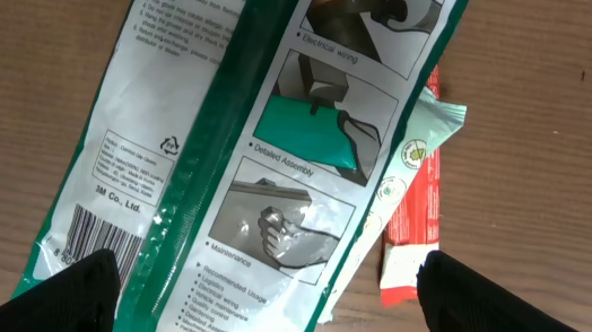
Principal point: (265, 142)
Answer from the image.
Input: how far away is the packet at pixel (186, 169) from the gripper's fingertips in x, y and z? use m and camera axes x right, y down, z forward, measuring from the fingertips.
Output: (-0.033, -0.022, 0.060)
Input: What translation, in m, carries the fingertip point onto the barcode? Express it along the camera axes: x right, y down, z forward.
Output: (-0.077, 0.009, 0.070)
